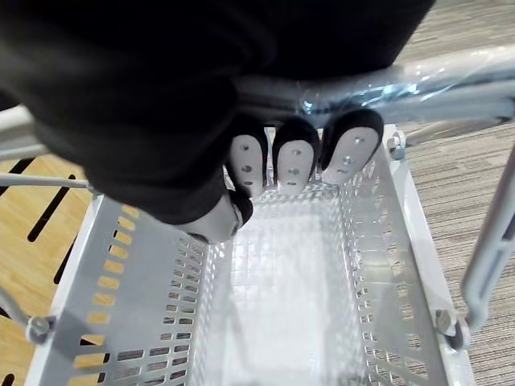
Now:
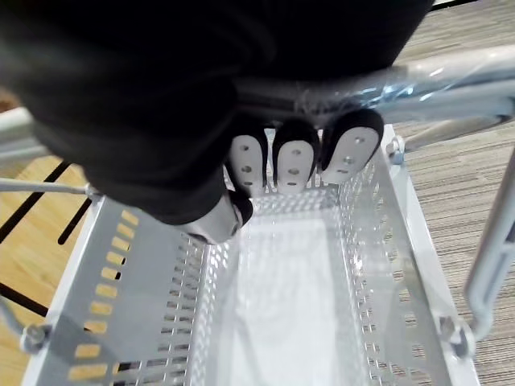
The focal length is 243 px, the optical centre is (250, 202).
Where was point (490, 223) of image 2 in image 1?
on the gripper
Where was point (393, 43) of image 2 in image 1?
on the gripper
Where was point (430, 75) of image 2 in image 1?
on the gripper
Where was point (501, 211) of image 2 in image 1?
on the gripper
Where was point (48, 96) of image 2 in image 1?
on the gripper
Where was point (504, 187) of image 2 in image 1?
on the gripper
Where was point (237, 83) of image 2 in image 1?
on the gripper
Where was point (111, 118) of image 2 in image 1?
on the gripper
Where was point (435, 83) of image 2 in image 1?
on the gripper
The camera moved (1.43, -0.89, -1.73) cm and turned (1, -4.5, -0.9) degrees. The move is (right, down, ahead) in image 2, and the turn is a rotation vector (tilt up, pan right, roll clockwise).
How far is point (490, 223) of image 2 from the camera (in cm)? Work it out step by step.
In image 1: it moves with the camera, so can't triangulate
Estimated depth ≈ 7.9 cm
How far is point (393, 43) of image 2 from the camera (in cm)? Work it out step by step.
In image 1: it moves with the camera, so can't triangulate
Estimated depth ≈ 5.8 cm
